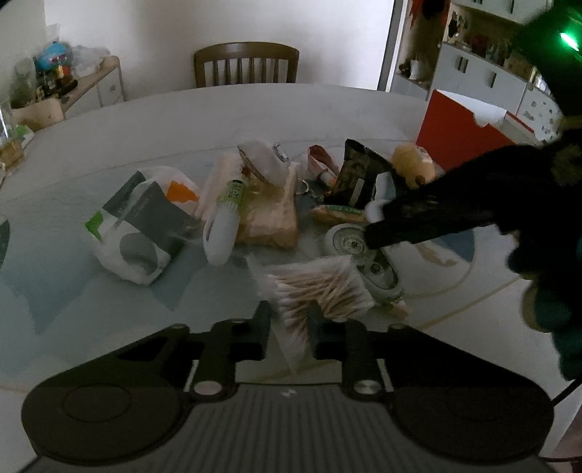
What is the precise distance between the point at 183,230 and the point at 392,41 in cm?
332.4

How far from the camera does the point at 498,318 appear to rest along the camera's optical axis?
0.657 ft

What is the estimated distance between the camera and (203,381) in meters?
0.06

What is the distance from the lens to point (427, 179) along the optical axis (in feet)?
0.94

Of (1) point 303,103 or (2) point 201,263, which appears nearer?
(2) point 201,263

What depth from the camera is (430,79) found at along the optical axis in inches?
86.35

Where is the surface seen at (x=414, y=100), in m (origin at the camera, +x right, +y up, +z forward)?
(0.348, 0.391, 0.617)

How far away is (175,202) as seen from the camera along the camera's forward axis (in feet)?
0.75

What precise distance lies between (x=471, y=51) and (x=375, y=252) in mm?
2859

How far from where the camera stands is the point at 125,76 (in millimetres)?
889

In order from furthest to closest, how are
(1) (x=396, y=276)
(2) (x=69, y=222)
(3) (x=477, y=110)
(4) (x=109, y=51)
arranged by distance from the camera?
(4) (x=109, y=51)
(3) (x=477, y=110)
(2) (x=69, y=222)
(1) (x=396, y=276)

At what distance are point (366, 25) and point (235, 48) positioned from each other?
0.66 m

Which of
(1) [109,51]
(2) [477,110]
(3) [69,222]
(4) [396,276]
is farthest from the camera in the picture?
(1) [109,51]

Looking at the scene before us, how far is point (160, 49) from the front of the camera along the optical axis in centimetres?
86.0

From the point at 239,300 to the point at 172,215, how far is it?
95mm

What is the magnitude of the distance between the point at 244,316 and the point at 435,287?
17.0cm

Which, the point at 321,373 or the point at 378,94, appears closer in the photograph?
the point at 321,373

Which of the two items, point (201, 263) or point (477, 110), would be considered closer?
point (201, 263)

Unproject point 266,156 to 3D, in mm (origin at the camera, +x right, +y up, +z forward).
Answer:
(-18, 73, 223)

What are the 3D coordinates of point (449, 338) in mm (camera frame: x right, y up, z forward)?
(135, -79, 188)

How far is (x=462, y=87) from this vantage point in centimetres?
174.6

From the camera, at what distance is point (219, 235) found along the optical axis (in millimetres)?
181

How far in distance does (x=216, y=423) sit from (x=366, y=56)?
1.53 metres
